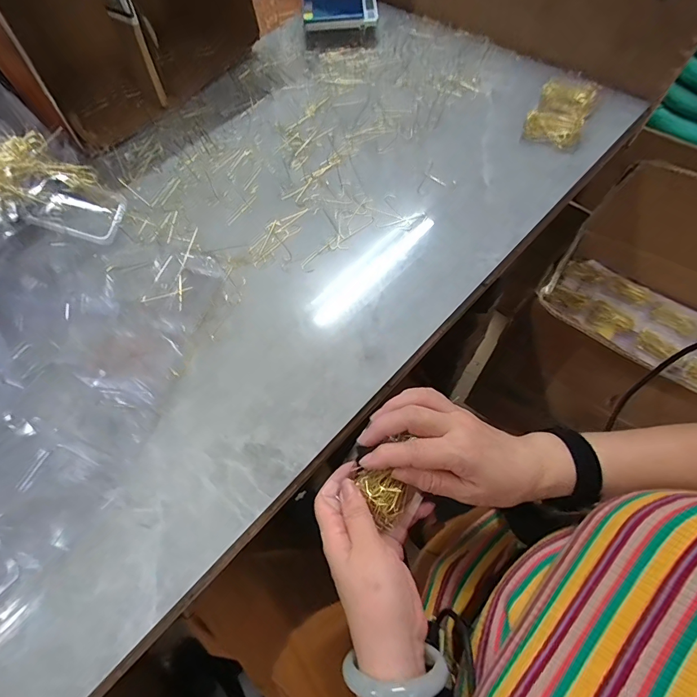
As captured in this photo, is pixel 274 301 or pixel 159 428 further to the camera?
pixel 274 301

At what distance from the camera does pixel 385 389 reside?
392 millimetres

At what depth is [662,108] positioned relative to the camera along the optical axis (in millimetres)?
1389

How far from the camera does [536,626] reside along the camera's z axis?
25.3 centimetres

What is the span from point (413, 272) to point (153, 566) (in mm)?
376

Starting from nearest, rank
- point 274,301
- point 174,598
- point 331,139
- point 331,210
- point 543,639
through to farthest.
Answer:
1. point 543,639
2. point 174,598
3. point 274,301
4. point 331,210
5. point 331,139

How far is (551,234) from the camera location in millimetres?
994

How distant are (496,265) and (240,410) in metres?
0.32

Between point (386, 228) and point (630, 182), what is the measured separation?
0.46 meters

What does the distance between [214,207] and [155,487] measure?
34.9cm

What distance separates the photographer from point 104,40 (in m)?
0.64

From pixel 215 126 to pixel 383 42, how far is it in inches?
14.10

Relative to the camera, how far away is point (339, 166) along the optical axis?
20.92 inches

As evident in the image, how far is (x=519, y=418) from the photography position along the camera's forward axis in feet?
2.57

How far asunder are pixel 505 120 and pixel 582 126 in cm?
10.1

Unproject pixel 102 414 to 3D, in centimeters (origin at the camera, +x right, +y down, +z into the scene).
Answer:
(-24.0, 6.5, 37.5)

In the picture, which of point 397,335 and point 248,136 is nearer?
point 397,335

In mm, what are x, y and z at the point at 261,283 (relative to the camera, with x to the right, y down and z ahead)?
(-99, -74, 441)

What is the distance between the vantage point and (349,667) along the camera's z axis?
253 millimetres

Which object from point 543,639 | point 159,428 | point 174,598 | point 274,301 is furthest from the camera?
point 274,301

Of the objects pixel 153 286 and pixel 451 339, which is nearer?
pixel 153 286

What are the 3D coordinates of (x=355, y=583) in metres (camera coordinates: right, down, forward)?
(0.005, 0.158, 0.258)

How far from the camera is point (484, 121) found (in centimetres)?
56.1
